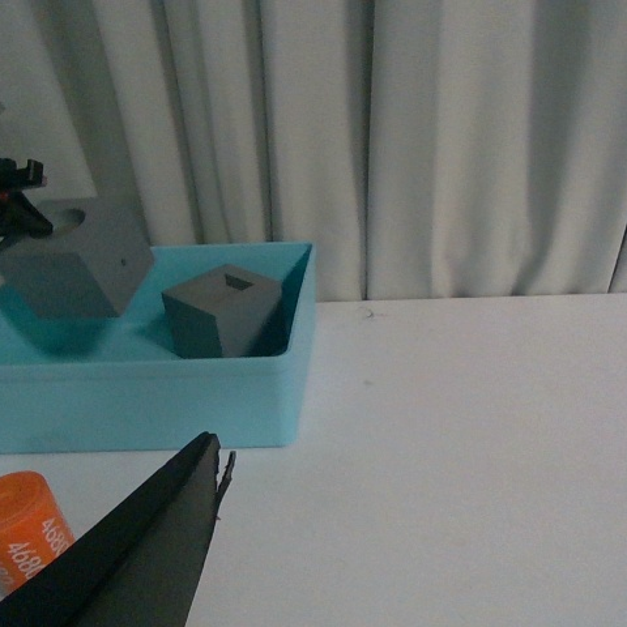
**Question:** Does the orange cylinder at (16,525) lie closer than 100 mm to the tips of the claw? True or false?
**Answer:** false

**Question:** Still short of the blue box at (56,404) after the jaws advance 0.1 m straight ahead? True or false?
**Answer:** true

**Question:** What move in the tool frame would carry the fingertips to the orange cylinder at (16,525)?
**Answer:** The hand-frame displacement from the fingertips to the orange cylinder at (16,525) is 21.8 cm to the left, 19.1 cm down and 12.8 cm forward.

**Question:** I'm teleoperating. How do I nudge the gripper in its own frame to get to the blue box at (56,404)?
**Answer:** Using the gripper's own axes, the move from the fingertips to the blue box at (56,404) is 26.4 cm to the left, 20.3 cm down and 25.6 cm forward.

